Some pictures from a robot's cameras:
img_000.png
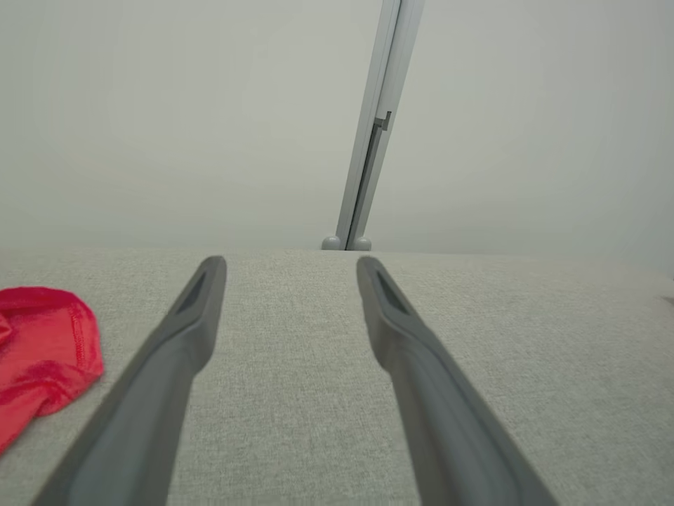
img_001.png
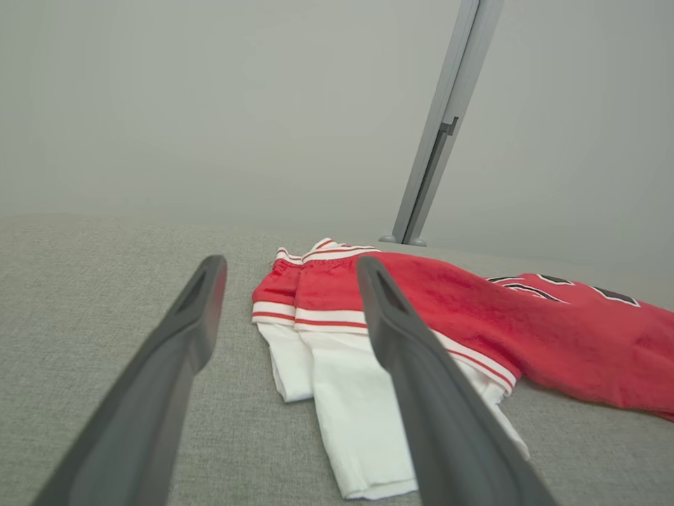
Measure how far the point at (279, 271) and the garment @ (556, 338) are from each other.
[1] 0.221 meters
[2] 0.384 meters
[1]
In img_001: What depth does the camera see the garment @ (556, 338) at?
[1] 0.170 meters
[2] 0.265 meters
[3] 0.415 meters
[2]
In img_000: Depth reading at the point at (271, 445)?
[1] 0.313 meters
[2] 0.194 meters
[2]
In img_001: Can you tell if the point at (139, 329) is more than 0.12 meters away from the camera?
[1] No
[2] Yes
[2]
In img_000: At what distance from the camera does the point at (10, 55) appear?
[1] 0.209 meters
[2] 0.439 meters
[2]
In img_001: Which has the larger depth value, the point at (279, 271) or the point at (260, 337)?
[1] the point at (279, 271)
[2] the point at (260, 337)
[1]
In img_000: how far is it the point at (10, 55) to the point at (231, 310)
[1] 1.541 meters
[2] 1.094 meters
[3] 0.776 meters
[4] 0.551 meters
[4]
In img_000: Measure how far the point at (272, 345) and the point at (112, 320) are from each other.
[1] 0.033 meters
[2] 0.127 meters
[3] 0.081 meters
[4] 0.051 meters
[2]
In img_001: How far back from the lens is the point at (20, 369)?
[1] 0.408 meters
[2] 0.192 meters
[2]
